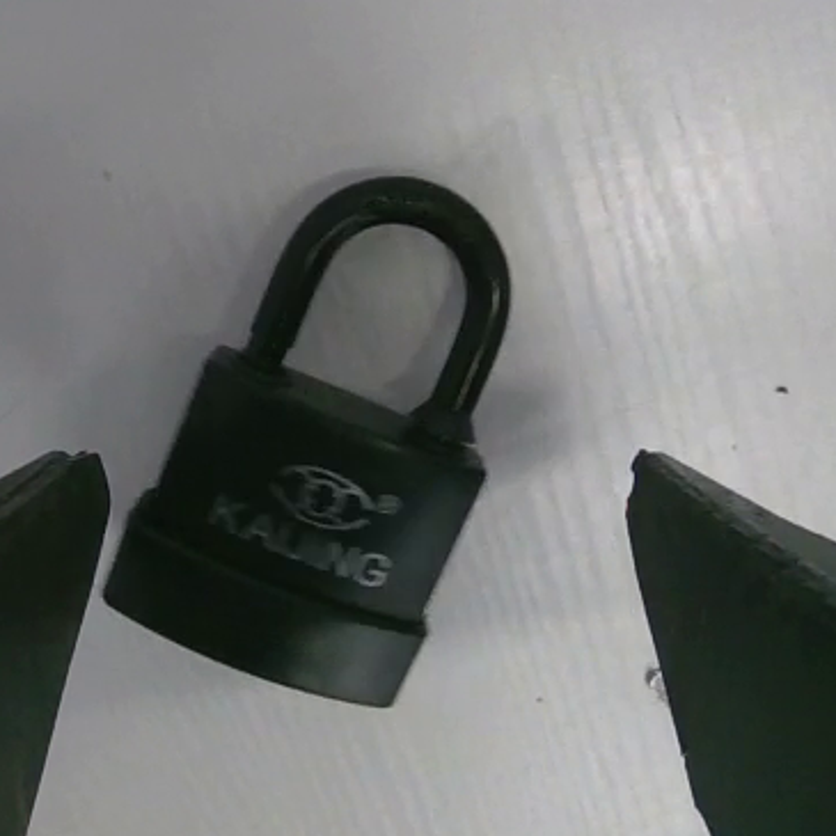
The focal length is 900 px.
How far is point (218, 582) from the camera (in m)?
0.150
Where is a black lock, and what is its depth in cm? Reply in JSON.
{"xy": [285, 550], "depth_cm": 15.1}
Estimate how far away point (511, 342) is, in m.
0.169
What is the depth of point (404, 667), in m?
0.162
